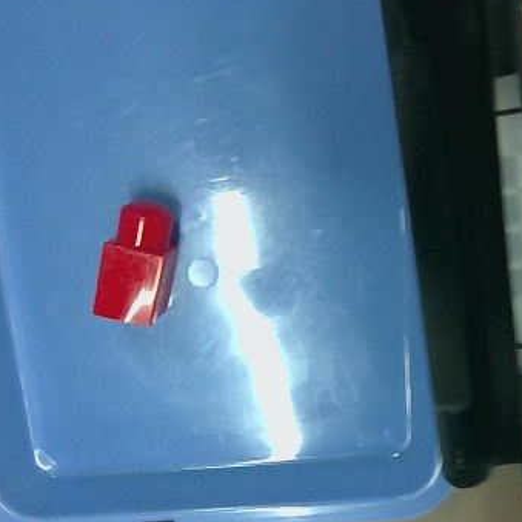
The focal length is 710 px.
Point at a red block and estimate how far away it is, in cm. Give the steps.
Position in the image: (140, 256)
Opposite edges: (127, 322), (148, 204)
Size in the image = √((148 − 127)² + (322 − 204)²) = 120 px
Real size ≈ 6.0 cm
Distance from the camera = focal length × real size ÷ size in the image = 710 × 6.0 ÷ 120 = 35.5 cm
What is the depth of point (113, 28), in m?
0.354
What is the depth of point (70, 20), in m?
0.354
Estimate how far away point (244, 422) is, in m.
0.403
